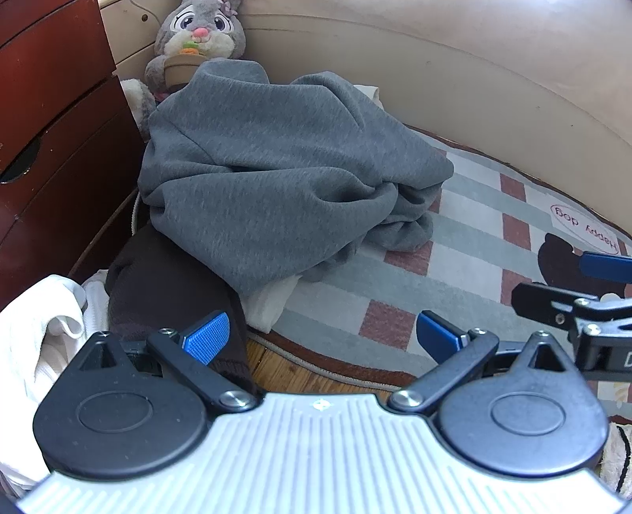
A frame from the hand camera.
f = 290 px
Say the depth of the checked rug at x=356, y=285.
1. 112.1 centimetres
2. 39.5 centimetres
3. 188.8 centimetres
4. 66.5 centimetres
2.
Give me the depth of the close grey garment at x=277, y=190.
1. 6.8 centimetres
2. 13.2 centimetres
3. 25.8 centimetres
3.
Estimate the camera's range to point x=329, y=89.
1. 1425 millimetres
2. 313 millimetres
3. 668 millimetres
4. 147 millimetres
2.
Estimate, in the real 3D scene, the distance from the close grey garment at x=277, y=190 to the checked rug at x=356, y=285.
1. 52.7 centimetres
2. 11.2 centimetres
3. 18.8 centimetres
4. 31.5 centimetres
3.
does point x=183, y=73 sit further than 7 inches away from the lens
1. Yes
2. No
1.
